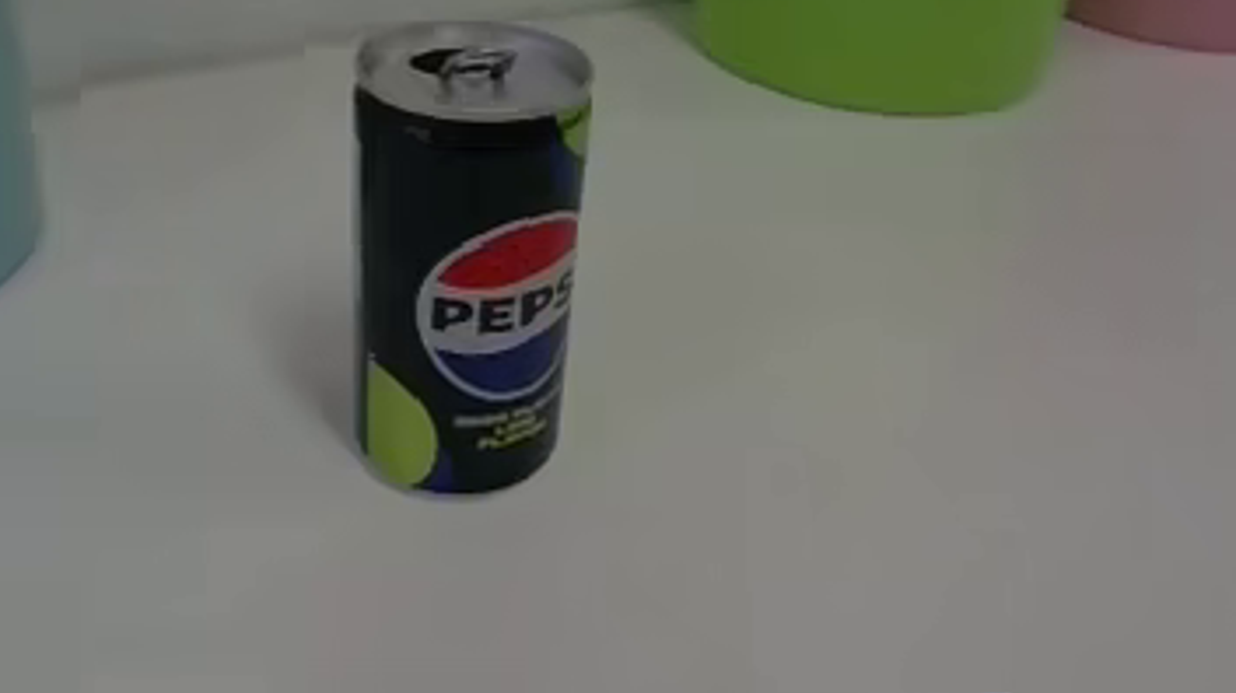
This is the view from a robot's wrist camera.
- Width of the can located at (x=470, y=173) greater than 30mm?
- Yes
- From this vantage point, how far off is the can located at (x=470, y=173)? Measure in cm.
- Approximately 28.5cm
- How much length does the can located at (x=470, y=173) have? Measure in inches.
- Approximately 4.3in
